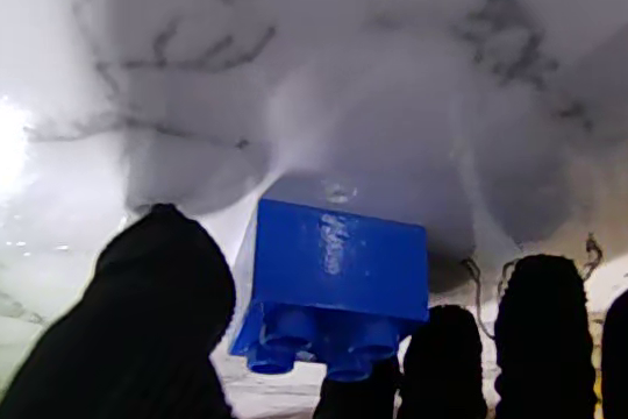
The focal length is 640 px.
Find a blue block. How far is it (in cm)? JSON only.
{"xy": [336, 304], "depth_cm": 10.7}
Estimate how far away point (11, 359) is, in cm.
19.0
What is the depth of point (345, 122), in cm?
9.2
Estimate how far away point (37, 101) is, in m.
0.09
